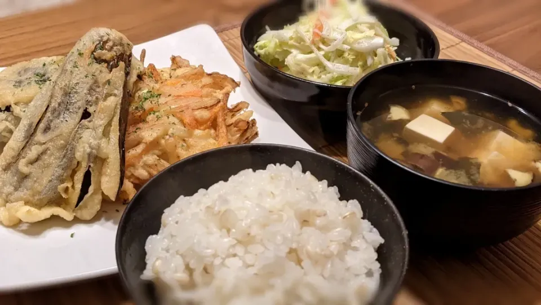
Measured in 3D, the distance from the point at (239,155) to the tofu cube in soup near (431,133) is 10.3 centimeters.
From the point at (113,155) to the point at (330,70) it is 15.3 centimeters.
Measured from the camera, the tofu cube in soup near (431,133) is 35.1 centimeters away.
